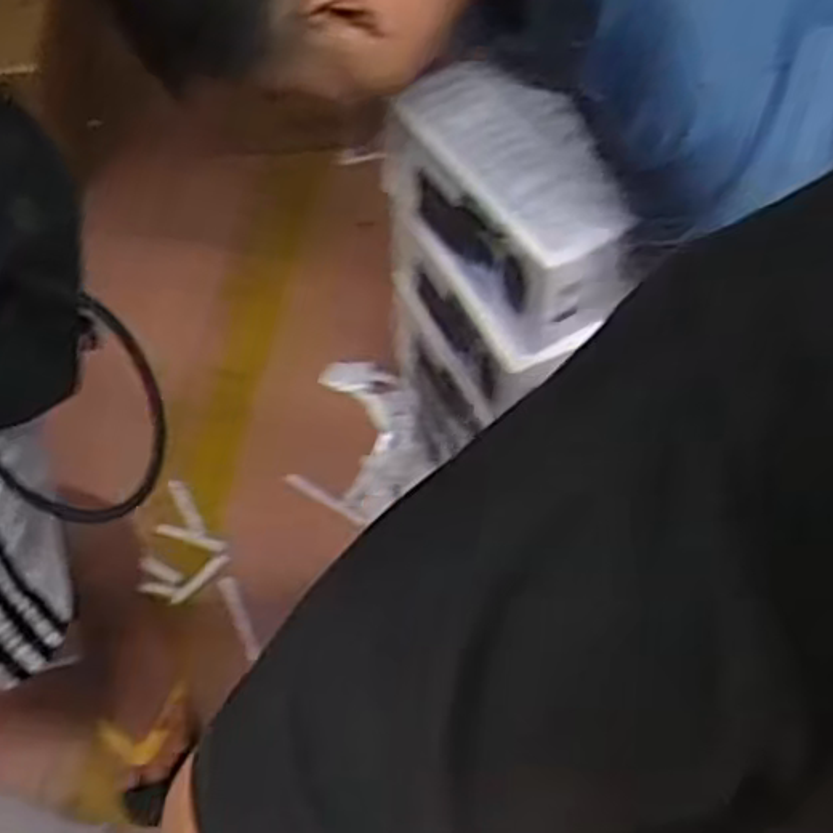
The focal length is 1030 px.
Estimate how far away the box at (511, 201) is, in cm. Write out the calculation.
Endpoints: (407, 88), (624, 296)
True span ≈ 25.7 cm
Apparent span = sqrt((624 - 407)^2 + (296 - 88)^2) = 301 px
Distance from the camera = focal length * true span / apparent span = 1030 * 25.7 / 301 = 87.9 cm
